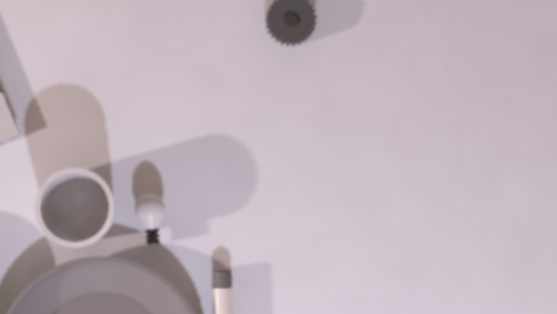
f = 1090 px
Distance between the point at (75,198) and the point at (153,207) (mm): 69
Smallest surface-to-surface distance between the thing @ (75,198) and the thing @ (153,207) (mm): 16
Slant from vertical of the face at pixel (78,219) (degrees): 90
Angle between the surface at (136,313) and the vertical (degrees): 90
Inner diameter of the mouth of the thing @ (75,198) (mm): 55
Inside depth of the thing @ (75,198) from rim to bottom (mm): 42
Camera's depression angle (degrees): 84
